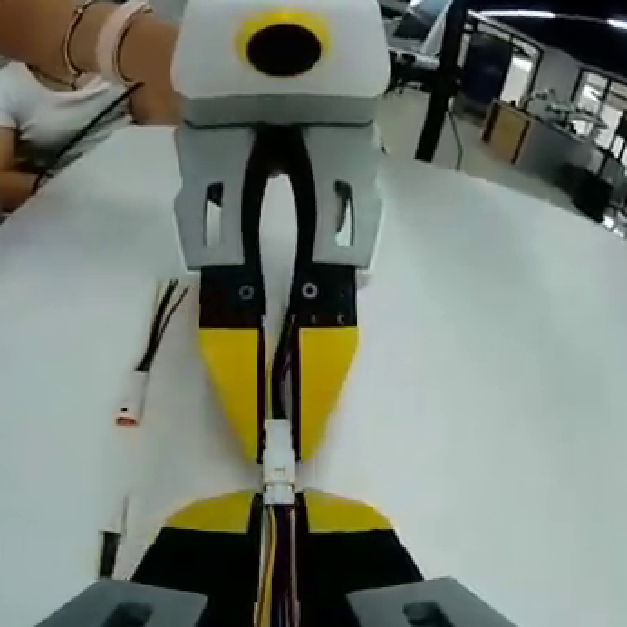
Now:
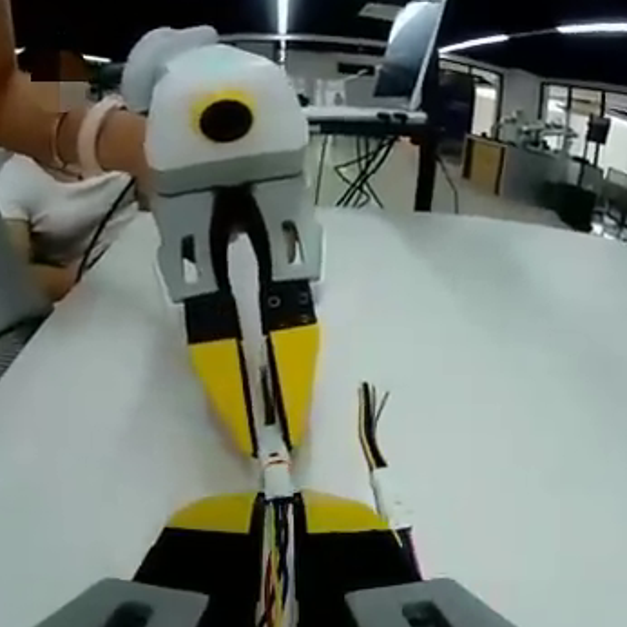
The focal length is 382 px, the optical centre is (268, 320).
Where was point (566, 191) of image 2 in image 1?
[584, 177]
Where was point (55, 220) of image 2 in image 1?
[41, 129]
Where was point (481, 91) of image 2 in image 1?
[517, 61]
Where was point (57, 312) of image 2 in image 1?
[9, 224]
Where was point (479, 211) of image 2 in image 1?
[484, 174]
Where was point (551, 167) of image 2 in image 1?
[574, 151]
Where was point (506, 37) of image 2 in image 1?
[552, 15]
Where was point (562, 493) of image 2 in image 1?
[485, 515]
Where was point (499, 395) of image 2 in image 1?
[443, 379]
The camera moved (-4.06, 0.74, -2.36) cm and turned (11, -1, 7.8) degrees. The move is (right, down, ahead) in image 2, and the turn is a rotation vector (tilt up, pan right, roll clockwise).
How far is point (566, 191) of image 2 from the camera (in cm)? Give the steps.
In image 1: (584, 177)
Lens distortion: too large to triangulate
Depth: about 317.2 cm
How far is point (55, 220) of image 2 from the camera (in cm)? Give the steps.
In image 1: (41, 129)
Lens distortion: too large to triangulate
Depth: about 69.3 cm
